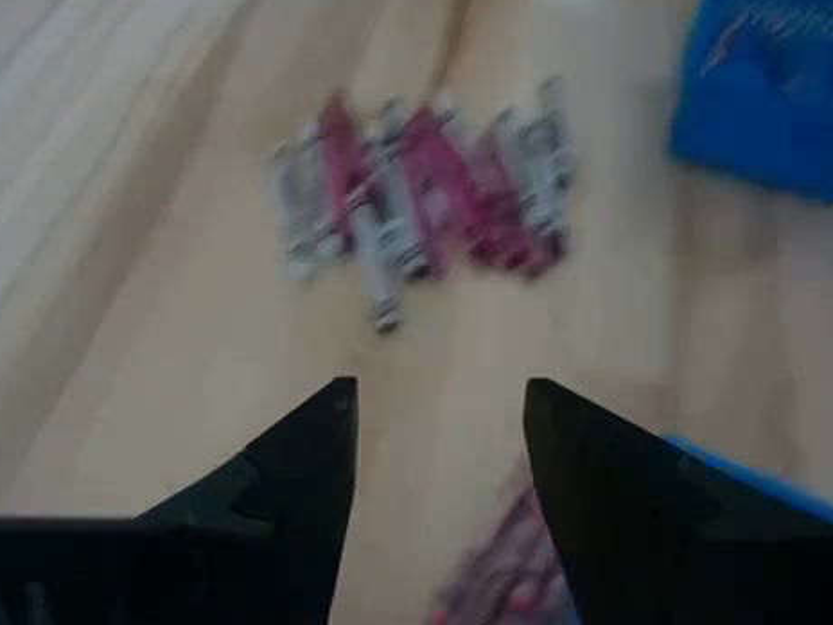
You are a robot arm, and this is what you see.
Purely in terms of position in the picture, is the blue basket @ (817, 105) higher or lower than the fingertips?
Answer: higher
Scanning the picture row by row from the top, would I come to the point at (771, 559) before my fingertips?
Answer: no
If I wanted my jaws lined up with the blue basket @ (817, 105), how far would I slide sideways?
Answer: right 17.0 centimeters
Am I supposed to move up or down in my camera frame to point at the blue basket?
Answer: up
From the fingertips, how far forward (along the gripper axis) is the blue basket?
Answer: 16.4 centimeters
